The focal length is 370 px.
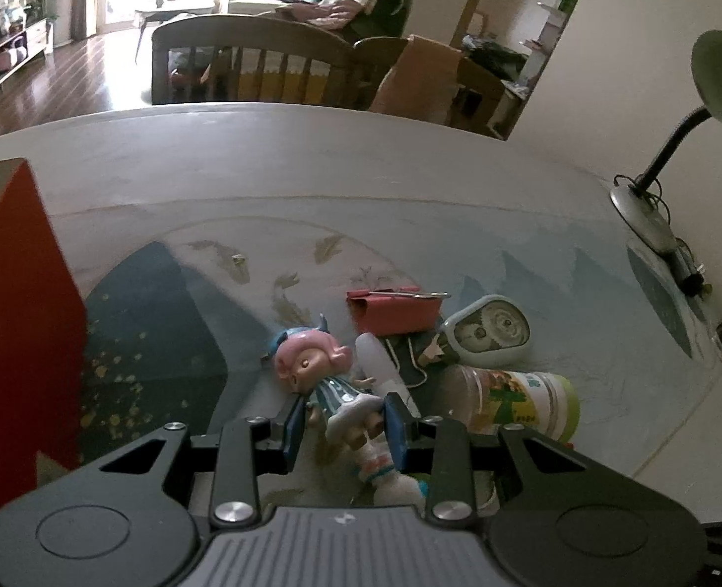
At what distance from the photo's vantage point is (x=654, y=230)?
0.50m

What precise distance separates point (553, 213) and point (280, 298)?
1.199 ft

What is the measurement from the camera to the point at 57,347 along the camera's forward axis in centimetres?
12.8

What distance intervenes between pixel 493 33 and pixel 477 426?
5349 millimetres

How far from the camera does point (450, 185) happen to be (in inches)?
14.60

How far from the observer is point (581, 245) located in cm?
39.4

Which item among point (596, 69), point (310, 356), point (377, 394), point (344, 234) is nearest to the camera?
point (310, 356)

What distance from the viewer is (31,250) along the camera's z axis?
0.10 m

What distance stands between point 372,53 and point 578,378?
2.673ft

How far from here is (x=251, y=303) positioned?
216mm

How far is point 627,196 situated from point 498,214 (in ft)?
1.34

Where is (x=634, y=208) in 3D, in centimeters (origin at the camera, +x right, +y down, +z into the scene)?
(49.3, -16.0, 52.3)

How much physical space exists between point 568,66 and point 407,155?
0.90m

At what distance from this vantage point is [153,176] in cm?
26.4

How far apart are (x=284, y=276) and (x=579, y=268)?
1.030 ft

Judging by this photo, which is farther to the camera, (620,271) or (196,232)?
(620,271)

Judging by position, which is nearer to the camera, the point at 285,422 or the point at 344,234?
the point at 285,422

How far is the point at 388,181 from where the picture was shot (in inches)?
13.46

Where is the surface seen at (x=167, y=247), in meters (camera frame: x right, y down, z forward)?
(-0.128, -0.032, 0.224)

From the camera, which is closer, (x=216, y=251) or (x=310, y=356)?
(x=310, y=356)

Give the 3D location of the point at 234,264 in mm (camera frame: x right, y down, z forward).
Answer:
(-81, -19, 231)

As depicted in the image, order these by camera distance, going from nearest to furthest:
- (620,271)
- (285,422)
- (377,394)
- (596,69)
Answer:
(285,422), (377,394), (620,271), (596,69)

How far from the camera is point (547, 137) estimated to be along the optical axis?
3.201 feet
